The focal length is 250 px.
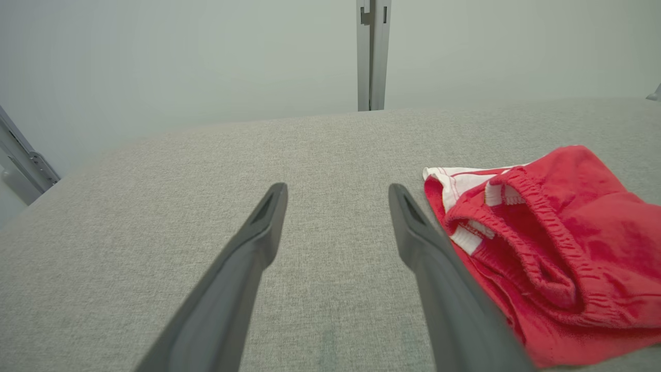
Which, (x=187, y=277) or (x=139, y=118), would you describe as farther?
(x=139, y=118)

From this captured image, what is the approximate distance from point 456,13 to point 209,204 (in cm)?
70.1

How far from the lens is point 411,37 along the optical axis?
0.628 meters

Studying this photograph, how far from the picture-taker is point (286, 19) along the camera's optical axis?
23.00 inches

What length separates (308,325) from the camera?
0.158m

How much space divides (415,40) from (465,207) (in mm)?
597

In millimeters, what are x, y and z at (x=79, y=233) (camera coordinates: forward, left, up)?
(231, 247, -56)

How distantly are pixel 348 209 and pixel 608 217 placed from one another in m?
0.177

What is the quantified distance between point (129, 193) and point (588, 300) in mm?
394

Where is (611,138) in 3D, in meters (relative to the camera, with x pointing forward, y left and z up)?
(0.299, -0.351, 0.047)

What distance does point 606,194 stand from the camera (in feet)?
0.562

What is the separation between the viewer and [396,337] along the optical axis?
15.0 cm

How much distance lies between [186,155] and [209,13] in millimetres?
421

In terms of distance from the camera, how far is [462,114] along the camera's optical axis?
1.237 ft

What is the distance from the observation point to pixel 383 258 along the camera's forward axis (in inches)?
7.46

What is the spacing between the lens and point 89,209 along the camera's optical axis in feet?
0.852

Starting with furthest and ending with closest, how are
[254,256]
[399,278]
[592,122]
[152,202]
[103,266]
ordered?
1. [592,122]
2. [152,202]
3. [103,266]
4. [399,278]
5. [254,256]

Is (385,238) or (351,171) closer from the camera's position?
(385,238)

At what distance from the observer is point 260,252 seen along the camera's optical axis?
7.5 cm

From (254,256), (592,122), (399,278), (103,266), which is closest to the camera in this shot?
(254,256)

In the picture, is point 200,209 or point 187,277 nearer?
point 187,277

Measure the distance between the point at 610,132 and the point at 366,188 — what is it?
0.343 m

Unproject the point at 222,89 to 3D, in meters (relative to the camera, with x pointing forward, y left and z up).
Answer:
(0.659, 0.292, 0.229)
